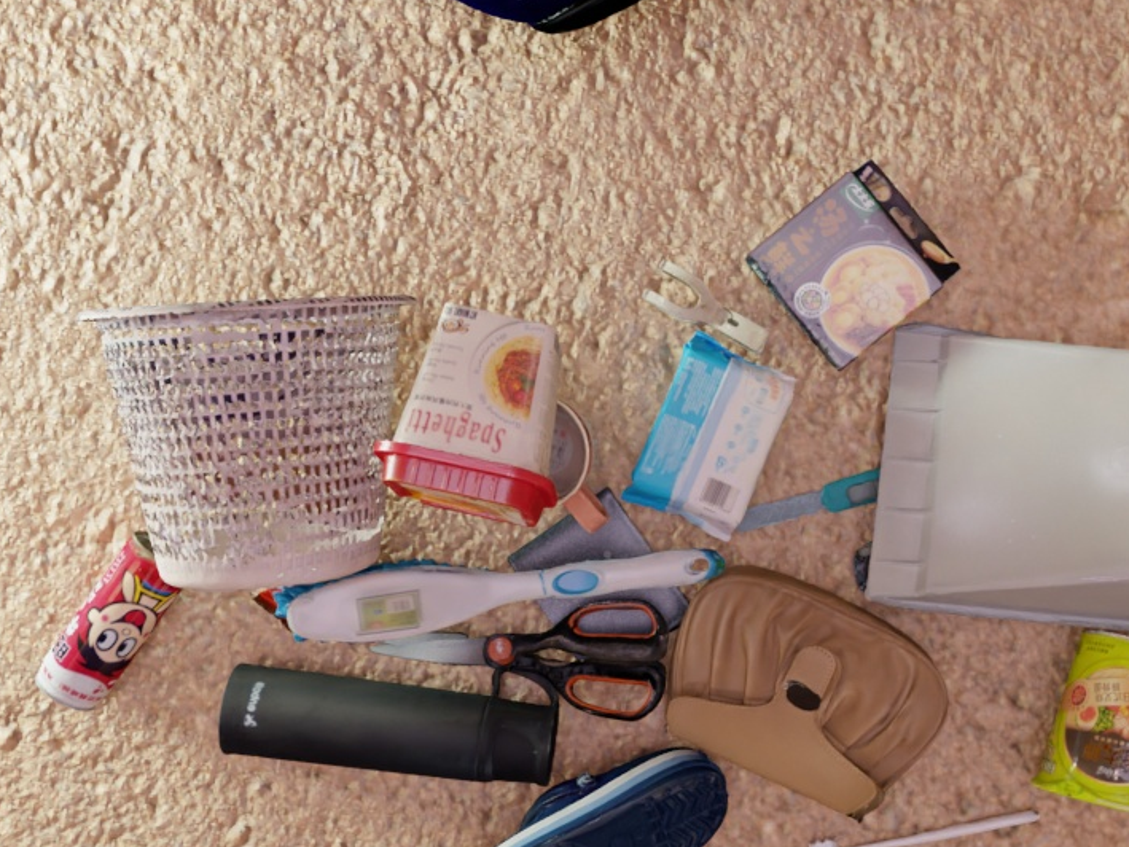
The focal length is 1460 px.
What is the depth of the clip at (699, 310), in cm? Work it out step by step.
Endpoints: (660, 269), (766, 343)
Real span ≈ 9.8 cm
Apparent span = √((766 − 660)² + (343 − 269)²) = 129 px
Depth = focal length × real span / apparent span = 1460 × 9.8 / 129 = 110.9 cm
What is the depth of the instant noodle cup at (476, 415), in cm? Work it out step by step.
Endpoints: (465, 306), (465, 514)
Real span ≈ 13.8 cm
Apparent span = 514 − 306 = 208 px
Depth = focal length × real span / apparent span = 1460 × 13.8 / 208 = 96.9 cm
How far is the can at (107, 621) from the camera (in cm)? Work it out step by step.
Endpoints: (149, 540), (42, 692)
Real span ≈ 14.0 cm
Apparent span = √((149 − 42)² + (692 − 540)²) = 186 px
Depth = focal length × real span / apparent span = 1460 × 14.0 / 186 = 109.9 cm
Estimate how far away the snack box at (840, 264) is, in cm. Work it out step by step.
Endpoints: (792, 315), (917, 213)
Real span ≈ 12.2 cm
Apparent span = √((917 − 792)² + (315 − 213)²) = 161 px
Depth = focal length × real span / apparent span = 1460 × 12.2 / 161 = 110.6 cm
